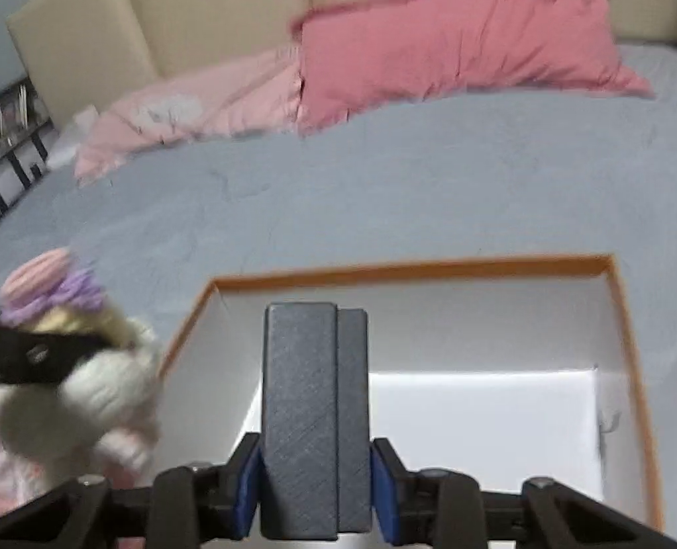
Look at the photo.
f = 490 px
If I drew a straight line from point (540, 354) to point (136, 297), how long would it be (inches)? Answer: 19.8 inches
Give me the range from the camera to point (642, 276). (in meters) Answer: 0.423 meters
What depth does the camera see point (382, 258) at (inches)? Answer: 21.5 inches
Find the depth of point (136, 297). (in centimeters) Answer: 62.2 centimeters
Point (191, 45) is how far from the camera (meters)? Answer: 1.190 meters
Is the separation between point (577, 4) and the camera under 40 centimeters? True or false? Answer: false
